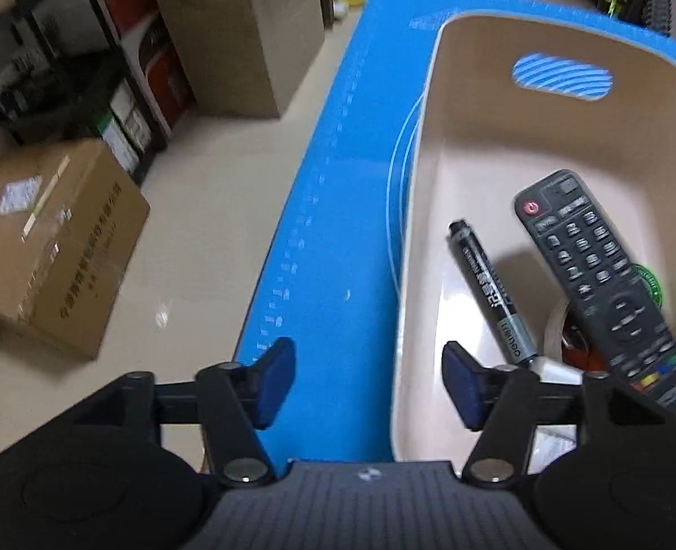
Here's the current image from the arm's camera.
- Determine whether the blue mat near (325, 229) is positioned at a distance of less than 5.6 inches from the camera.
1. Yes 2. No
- 2.
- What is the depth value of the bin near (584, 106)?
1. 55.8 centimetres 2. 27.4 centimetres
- 2.
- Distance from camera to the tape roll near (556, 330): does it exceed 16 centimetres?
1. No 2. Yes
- 2.
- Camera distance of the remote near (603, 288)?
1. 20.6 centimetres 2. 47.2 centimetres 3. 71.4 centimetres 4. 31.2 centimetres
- 1.
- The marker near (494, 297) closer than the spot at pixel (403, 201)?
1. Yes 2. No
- 1.
